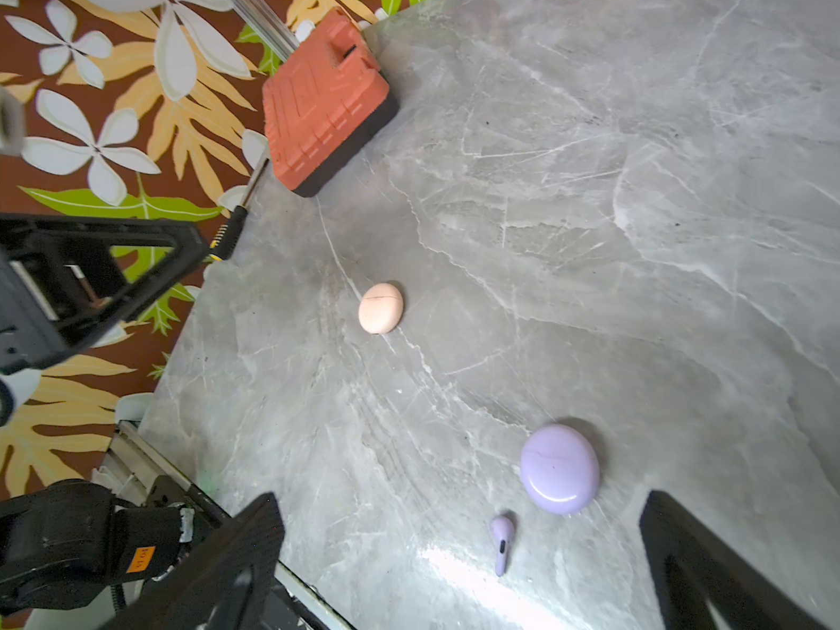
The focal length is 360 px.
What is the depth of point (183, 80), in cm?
61.8
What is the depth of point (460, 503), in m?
0.266
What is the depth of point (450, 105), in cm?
43.4
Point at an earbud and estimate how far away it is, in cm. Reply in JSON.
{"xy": [501, 527], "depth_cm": 23.6}
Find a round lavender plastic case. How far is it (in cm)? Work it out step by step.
Pixel: (558, 453)
Edge pixels: (520, 469), (599, 469)
Size in the image = 599 − 520 = 79 px
Actual size ≈ 4.8 cm
Distance = focal length × actual size ÷ size in the image = 360 × 4.8 ÷ 79 = 21.9 cm
